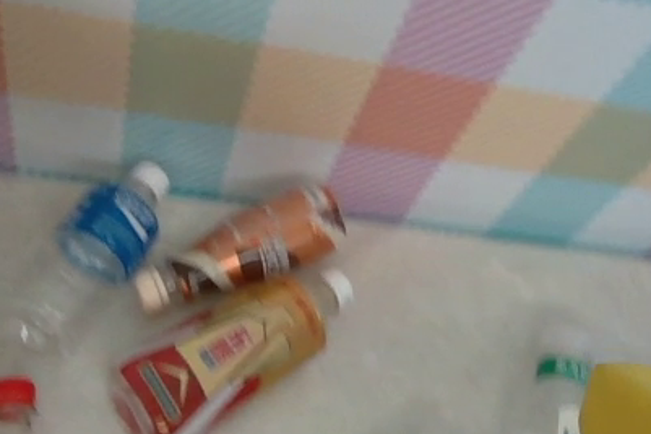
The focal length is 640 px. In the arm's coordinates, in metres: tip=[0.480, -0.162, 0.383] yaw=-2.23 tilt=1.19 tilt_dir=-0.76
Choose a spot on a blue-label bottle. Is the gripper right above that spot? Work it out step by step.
Blue-label bottle: at (96, 238)
Where the gripper would land: below the picture
Gap right in the picture: about -0.043 m
Gap up in the picture: about 0.214 m
Picture right, in the arm's axes = (cos(yaw), sin(yaw)) = (cos(-2.23), sin(-2.23)) = (-0.612, -0.790)
Picture up, in the arm's axes = (-sin(yaw), cos(yaw)) = (0.790, -0.612)
Move = gap right * picture right + gap up * picture up = -0.043 * (-0.612, -0.790) + 0.214 * (0.790, -0.612) = (0.195, -0.097) m
New position = tip + move = (0.480, -0.162) + (0.195, -0.097) = (0.675, -0.259) m
Length of the move = sqrt(0.195^2 + (-0.097)^2) = 0.218 m
Lined up (within 0.02 m)? 0.218 >= 0.02, so no
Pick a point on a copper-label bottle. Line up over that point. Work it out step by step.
Copper-label bottle: at (258, 238)
Where the gripper would land: below the picture
Gap right in the picture: about 0.073 m
Gap up in the picture: about 0.235 m
Picture right, in the arm's axes = (cos(yaw), sin(yaw)) = (cos(-2.23), sin(-2.23)) = (-0.612, -0.790)
Picture up, in the arm's axes = (-sin(yaw), cos(yaw)) = (0.790, -0.612)
Move = gap right * picture right + gap up * picture up = 0.073 * (-0.612, -0.790) + 0.235 * (0.790, -0.612) = (0.141, -0.201) m
New position = tip + move = (0.480, -0.162) + (0.141, -0.201) = (0.621, -0.363) m
Length of the move = sqrt(0.141^2 + (-0.201)^2) = 0.246 m
Already lined up (within 0.02 m)? 0.246 >= 0.02, so no
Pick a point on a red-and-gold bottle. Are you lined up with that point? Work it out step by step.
Red-and-gold bottle: at (218, 360)
Where the gripper would land: below the picture
Gap right in the picture: about 0.045 m
Gap up in the picture: about 0.135 m
Picture right, in the arm's axes = (cos(yaw), sin(yaw)) = (cos(-2.23), sin(-2.23)) = (-0.612, -0.790)
Picture up, in the arm's axes = (-sin(yaw), cos(yaw)) = (0.790, -0.612)
Move = gap right * picture right + gap up * picture up = 0.045 * (-0.612, -0.790) + 0.135 * (0.790, -0.612) = (0.079, -0.118) m
New position = tip + move = (0.480, -0.162) + (0.079, -0.118) = (0.559, -0.280) m
Length of the move = sqrt(0.079^2 + (-0.118)^2) = 0.142 m
Lined up (within 0.02 m)? 0.142 >= 0.02, so no
